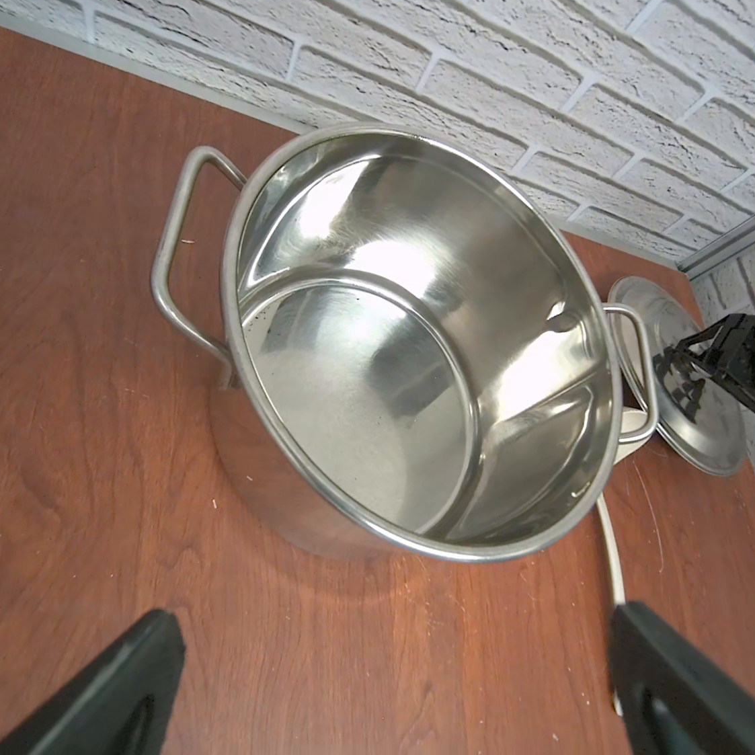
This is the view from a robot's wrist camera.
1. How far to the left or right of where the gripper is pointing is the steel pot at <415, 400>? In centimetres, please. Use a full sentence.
The left/right gap between the gripper fingers and the steel pot at <415, 400> measures 1.5 cm to the right.
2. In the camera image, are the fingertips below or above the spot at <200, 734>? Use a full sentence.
In the camera image, the fingertips are above the spot at <200, 734>.
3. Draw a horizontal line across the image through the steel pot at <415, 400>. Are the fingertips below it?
Yes.
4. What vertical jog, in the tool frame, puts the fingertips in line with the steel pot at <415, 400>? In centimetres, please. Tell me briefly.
It's 13.0 cm down.
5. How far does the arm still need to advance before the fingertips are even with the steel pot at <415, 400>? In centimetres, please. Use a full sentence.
The axial distance from the jaws to the steel pot at <415, 400> is 29.6 cm.
